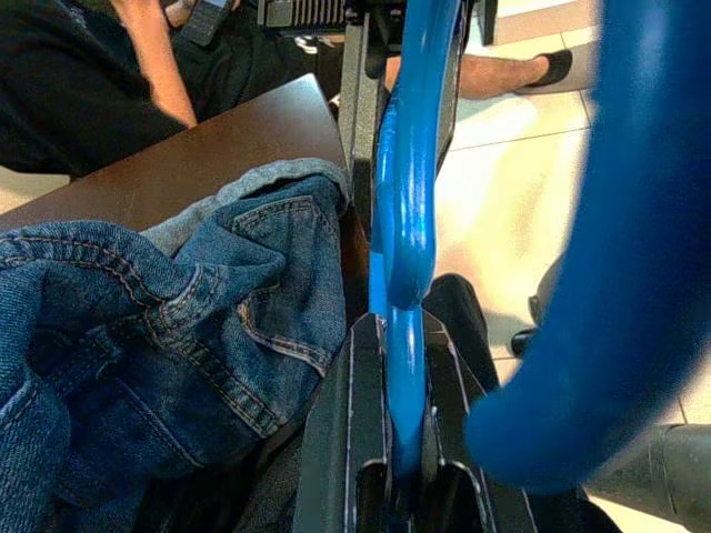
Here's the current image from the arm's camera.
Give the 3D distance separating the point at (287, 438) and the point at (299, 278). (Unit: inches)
~3.7 in

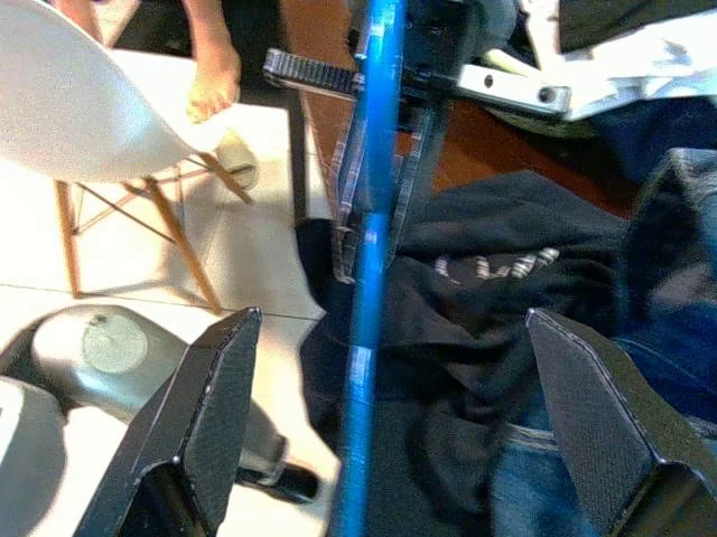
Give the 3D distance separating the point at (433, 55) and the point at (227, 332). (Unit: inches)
~5.1 in

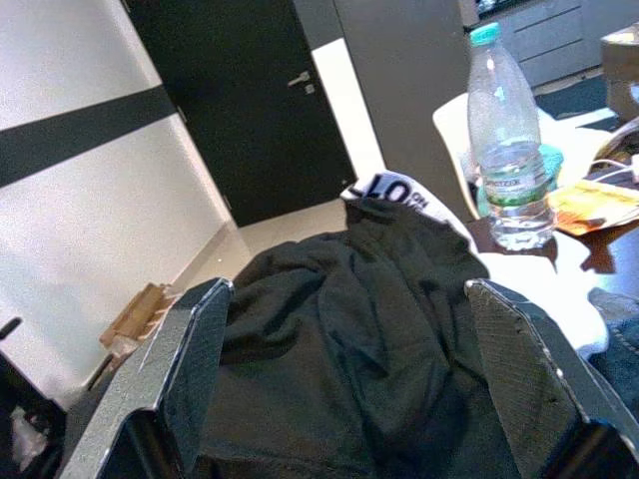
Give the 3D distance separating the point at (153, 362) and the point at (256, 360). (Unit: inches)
~4.9 in

